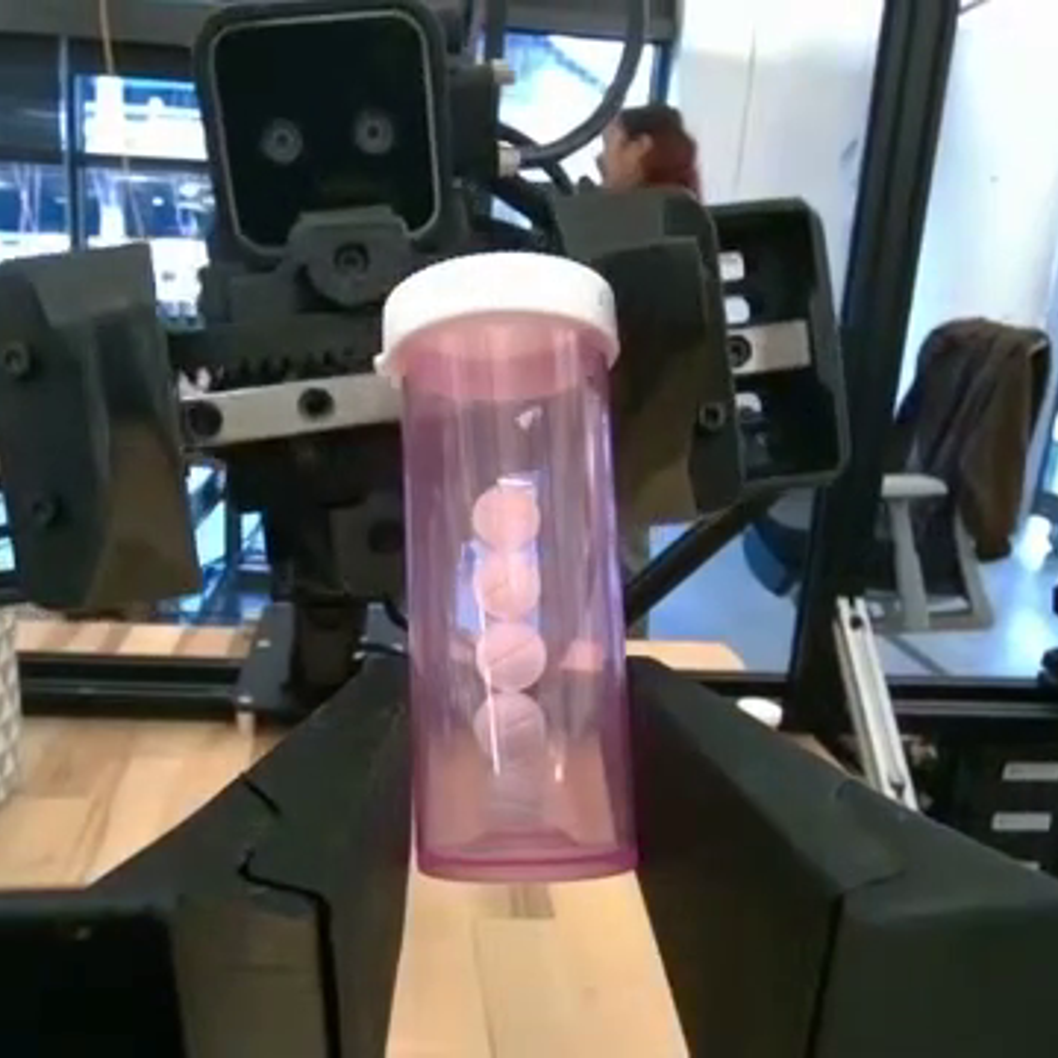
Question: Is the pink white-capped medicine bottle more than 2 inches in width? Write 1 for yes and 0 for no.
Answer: 0

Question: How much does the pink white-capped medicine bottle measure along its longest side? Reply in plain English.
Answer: The overall length of the pink white-capped medicine bottle works out to 2.5 inches.

